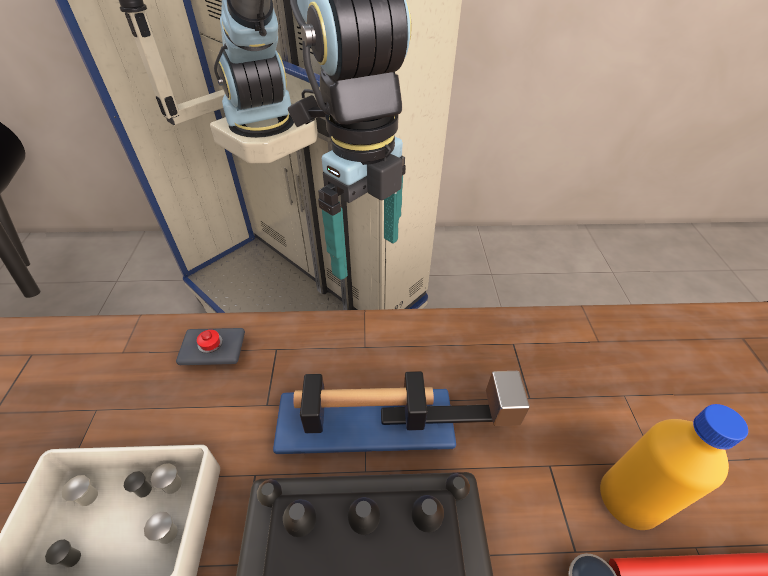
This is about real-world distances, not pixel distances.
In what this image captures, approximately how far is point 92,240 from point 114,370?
1.81 metres

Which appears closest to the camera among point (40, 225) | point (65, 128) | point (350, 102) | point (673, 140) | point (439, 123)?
point (350, 102)

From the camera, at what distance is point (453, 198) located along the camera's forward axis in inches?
80.29

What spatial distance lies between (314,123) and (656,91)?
1.49 m

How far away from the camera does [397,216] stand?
1.742 ft

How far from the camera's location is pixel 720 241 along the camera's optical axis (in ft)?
6.87

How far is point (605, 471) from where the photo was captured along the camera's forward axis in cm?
51.1

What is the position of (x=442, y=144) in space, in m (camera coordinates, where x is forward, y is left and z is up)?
(1.164, -0.158, 0.389)

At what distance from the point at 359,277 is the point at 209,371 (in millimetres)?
807

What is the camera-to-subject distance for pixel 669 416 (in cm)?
56.0

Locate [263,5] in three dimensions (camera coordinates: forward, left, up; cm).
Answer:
(68.9, 19.3, 45.3)

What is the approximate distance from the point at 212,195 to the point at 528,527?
1.48m

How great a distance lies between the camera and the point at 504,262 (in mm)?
1978

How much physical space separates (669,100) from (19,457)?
2.22m

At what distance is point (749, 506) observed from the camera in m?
0.48

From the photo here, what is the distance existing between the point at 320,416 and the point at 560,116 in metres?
1.73

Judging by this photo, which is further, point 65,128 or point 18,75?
point 65,128

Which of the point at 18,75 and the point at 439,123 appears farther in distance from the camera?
the point at 18,75

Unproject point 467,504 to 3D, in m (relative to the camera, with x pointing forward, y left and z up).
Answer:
(0.436, -0.085, -0.219)

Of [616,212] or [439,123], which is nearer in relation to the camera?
[439,123]

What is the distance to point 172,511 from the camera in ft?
1.55

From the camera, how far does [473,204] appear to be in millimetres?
2068

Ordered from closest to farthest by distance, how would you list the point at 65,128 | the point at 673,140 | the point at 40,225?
the point at 65,128 < the point at 673,140 < the point at 40,225
